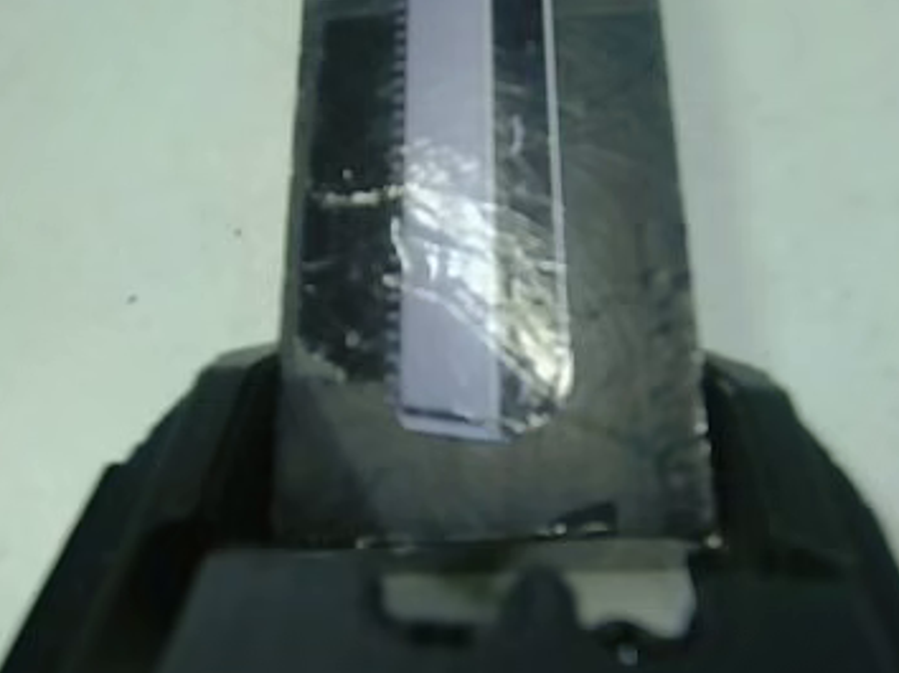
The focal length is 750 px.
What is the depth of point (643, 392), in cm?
9.6
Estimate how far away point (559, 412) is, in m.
0.096
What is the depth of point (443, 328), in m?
0.101
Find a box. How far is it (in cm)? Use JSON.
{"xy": [493, 356], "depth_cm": 9.9}
